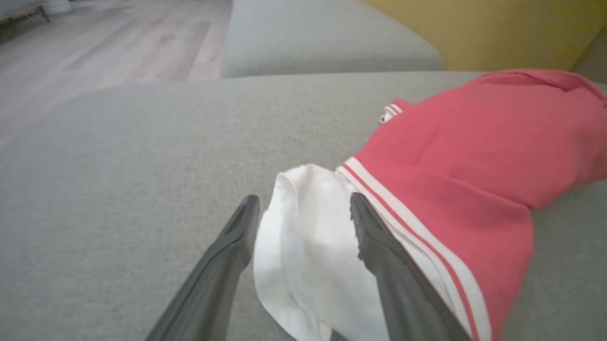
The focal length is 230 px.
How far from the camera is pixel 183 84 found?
328mm

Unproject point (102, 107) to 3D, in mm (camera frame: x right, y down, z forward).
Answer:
(-256, -94, 284)

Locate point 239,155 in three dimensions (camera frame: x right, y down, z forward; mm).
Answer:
(-59, -24, 213)

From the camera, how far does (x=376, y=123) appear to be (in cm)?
25.1

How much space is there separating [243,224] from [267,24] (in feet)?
2.17

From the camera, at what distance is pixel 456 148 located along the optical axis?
0.15 m

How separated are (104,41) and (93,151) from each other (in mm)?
1972

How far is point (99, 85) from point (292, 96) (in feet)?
4.26

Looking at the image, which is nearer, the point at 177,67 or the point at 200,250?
the point at 200,250

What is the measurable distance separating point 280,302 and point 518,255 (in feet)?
0.43

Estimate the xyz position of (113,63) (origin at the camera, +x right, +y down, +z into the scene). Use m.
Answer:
(-1.084, -0.673, 1.267)

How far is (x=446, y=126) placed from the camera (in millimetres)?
164

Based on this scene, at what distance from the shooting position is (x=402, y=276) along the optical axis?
0.221ft

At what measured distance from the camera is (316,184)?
0.455 feet

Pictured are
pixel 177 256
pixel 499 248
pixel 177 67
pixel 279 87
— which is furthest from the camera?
pixel 177 67

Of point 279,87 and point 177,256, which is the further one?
point 279,87

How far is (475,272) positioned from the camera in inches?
4.45

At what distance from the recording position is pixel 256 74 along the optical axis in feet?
1.66

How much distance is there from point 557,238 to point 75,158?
421 mm

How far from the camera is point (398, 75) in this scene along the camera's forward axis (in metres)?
0.36

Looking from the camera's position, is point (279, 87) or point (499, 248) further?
point (279, 87)

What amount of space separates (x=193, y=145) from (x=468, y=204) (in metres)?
0.23

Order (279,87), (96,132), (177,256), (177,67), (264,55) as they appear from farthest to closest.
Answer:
(177,67), (264,55), (279,87), (96,132), (177,256)
